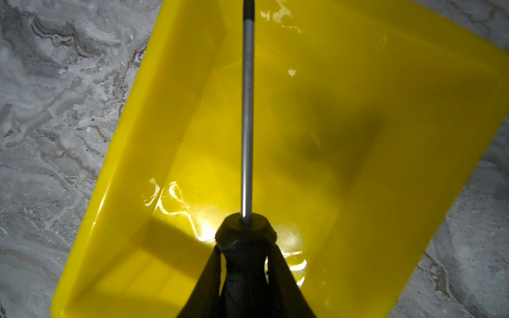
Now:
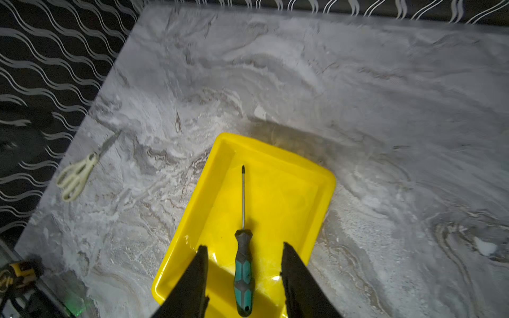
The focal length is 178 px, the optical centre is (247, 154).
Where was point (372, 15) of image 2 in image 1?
out of view
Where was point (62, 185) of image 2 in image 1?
out of view
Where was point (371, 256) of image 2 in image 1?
[452, 225]
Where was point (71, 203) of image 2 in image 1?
out of view
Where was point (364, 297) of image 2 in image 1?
[428, 280]
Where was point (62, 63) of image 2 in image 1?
out of view
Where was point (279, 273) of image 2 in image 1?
[301, 250]
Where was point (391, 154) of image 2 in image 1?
out of view
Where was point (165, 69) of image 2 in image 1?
out of view
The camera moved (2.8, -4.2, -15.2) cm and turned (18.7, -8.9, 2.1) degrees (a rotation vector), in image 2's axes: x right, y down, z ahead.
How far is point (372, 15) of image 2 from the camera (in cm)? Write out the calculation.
In image 1: out of view, so can't triangulate
Estimated depth ≈ 36.5 cm
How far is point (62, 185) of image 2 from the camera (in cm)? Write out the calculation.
In image 1: out of view, so can't triangulate
Estimated depth ≈ 42.6 cm
